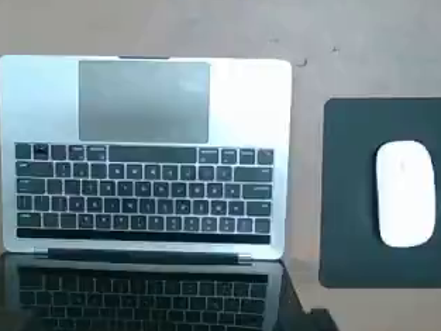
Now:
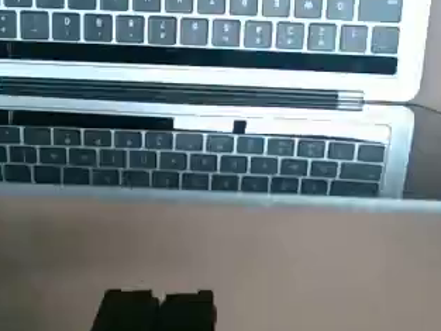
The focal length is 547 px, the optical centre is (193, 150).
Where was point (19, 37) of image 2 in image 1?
[59, 227]
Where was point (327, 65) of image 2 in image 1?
[231, 240]
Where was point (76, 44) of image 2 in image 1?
[91, 230]
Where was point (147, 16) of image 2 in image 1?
[130, 215]
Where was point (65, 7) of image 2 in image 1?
[85, 211]
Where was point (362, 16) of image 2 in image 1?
[249, 213]
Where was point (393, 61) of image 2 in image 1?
[268, 237]
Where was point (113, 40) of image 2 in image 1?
[111, 228]
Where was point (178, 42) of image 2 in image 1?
[147, 229]
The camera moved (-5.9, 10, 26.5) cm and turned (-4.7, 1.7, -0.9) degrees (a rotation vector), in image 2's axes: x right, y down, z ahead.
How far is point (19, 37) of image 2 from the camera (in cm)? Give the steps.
Match in image 1: (59, 227)
Lens distortion: small
Corrected for the turn = (59, 227) rotated by (4.7, -1.7, 0.9) degrees = (42, 180)
Shift in y = 180 - 37 = 143 px
Pixels from centre = 180 - 150 = 30 px
Depth = (focal length * move down - pixels from centre * move ahead) / shift = (547 * 10 - 30 * 26.5) / 143 = (5470 - 795) / 143 = 4675 / 143 = 32.7 cm
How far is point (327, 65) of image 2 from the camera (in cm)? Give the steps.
Match in image 1: (231, 240)
Lens distortion: small
Corrected for the turn = (231, 240) rotated by (4.7, -1.7, 0.9) degrees = (213, 195)
Shift in y = 195 - 65 = 130 px
Pixels from centre = 195 - 150 = 45 px
Depth = (focal length * move down - pixels from centre * move ahead) / shift = (547 * 10 - 45 * 26.5) / 130 = (5470 - 1192.5) / 130 = 4277.5 / 130 = 32.9 cm
